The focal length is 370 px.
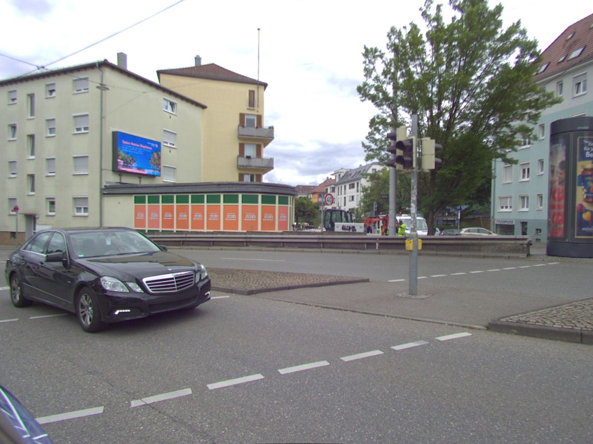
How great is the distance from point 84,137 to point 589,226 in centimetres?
2955

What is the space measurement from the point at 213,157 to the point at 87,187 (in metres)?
12.1

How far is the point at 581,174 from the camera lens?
12556 mm

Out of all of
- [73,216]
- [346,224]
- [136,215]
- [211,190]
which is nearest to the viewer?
[346,224]

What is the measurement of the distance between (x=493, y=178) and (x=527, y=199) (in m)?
24.8

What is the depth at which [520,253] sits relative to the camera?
13254 millimetres

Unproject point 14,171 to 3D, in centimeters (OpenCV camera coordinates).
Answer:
(-2260, -392, 3005)

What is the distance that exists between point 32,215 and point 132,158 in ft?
32.6

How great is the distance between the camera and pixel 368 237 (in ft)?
52.6

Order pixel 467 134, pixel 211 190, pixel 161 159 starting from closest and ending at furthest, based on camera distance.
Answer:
1. pixel 467 134
2. pixel 211 190
3. pixel 161 159

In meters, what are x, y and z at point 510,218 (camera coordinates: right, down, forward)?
(22.37, -0.38, 38.31)

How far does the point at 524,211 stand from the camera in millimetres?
36445

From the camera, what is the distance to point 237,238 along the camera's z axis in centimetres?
1920

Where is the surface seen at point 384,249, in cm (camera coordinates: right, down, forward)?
(378, 114, 1584)

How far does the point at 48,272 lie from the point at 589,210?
1553 centimetres

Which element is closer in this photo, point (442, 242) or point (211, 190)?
point (442, 242)

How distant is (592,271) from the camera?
998 centimetres

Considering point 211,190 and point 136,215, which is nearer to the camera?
point 211,190

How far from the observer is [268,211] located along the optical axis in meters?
22.4

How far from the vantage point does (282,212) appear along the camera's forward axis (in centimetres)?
2305

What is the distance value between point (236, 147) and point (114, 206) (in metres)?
14.0

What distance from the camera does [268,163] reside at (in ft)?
120

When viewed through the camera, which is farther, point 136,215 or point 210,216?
point 136,215
